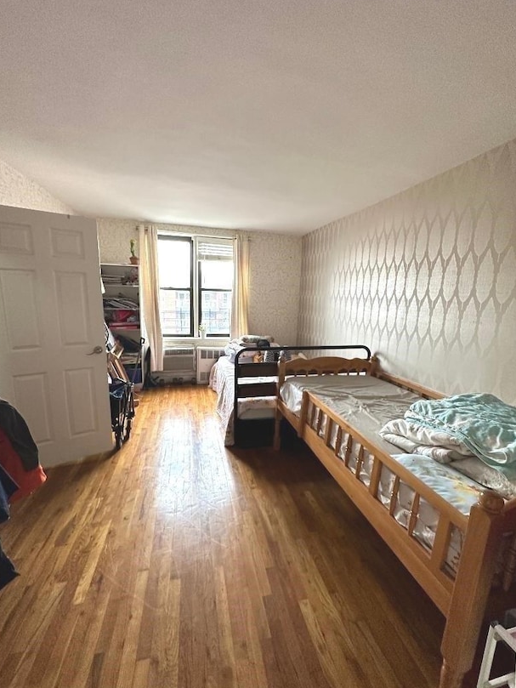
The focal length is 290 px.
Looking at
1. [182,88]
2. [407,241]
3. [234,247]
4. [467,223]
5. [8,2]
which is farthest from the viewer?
[234,247]

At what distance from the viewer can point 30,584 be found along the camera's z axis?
4.53 feet

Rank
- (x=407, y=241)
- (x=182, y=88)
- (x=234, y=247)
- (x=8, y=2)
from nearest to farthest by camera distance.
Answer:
(x=8, y=2) < (x=182, y=88) < (x=407, y=241) < (x=234, y=247)

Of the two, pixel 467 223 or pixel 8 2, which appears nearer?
pixel 8 2

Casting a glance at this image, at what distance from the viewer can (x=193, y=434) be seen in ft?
9.76

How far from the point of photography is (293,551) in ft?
5.25

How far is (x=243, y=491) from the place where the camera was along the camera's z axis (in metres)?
2.10

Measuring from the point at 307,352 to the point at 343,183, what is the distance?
241cm

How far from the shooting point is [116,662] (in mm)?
1087

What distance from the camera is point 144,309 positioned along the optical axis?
427cm

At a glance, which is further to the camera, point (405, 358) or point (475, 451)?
point (405, 358)

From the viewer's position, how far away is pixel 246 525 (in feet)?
5.83

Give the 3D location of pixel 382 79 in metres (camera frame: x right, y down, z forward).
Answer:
(0.52, -1.10, 1.23)

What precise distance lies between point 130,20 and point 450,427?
2021mm

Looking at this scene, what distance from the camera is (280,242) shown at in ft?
15.3

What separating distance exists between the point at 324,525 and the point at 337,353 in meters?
2.11

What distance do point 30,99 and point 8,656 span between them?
242cm

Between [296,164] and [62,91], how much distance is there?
4.52ft

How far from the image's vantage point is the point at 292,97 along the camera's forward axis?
1370mm

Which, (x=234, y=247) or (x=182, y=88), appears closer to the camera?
(x=182, y=88)

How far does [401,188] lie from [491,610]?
2679 mm

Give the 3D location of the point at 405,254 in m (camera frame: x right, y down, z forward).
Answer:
(1.25, -0.76, 2.49)

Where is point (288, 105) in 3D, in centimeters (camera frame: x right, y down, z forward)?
(15, -116, 143)
